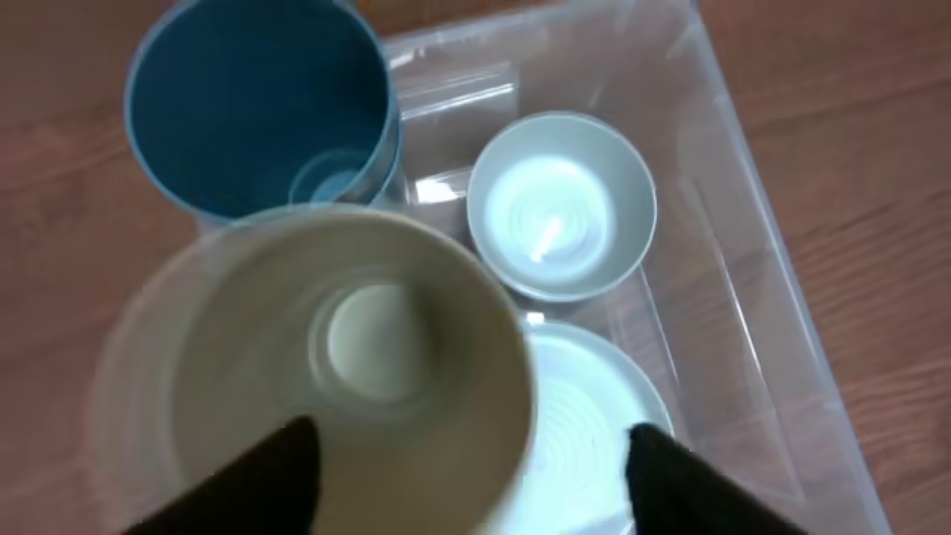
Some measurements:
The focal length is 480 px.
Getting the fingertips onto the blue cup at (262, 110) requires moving 0.098 m left, 0.041 m up and 0.159 m forward.
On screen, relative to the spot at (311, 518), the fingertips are higher.
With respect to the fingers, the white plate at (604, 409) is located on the right.
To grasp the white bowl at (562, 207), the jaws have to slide right.
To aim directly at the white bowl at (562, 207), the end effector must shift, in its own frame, down.
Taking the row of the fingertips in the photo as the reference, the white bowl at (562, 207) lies above it.
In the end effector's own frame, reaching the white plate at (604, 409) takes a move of 0.089 m right, 0.164 m down and 0.189 m forward.
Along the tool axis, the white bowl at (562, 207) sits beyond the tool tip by 0.261 m.
